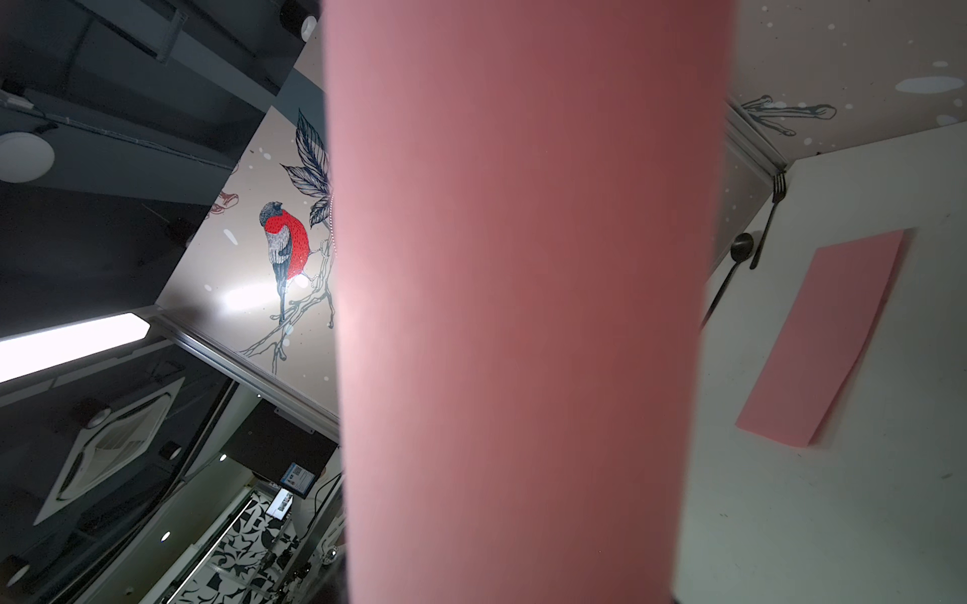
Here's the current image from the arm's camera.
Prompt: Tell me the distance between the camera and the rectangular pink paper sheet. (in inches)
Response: 17.8 inches

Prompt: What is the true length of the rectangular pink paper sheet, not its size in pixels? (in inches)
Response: 11.9 inches

